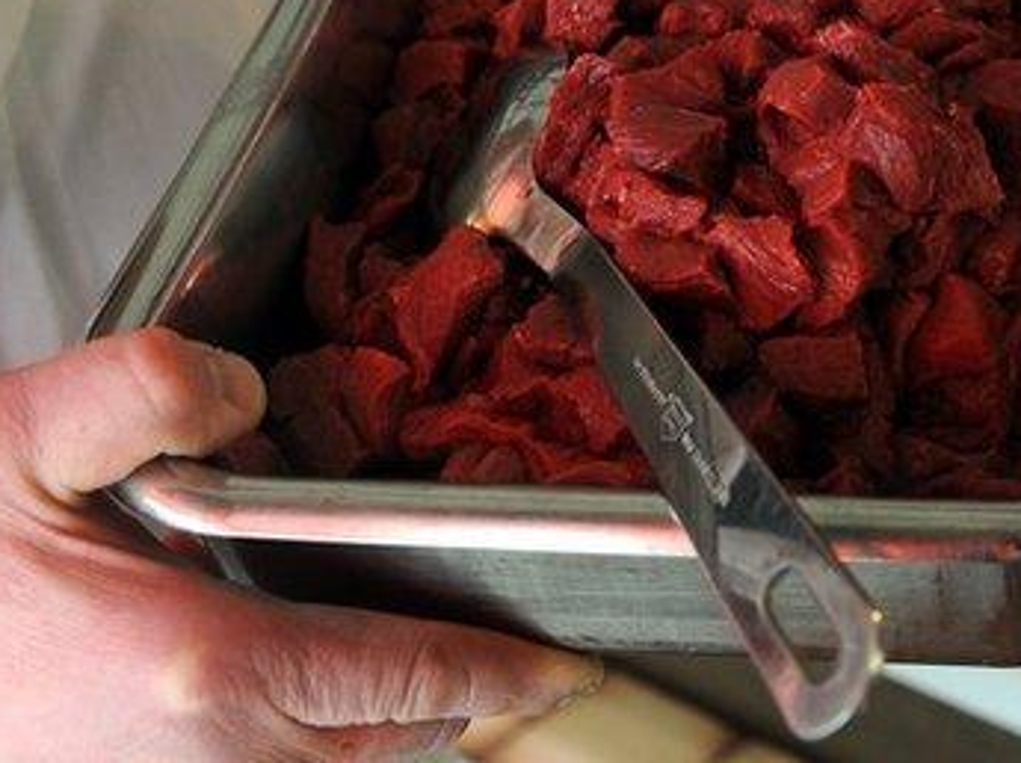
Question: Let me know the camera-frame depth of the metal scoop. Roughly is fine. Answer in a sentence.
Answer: Its depth is about 829 millimeters.

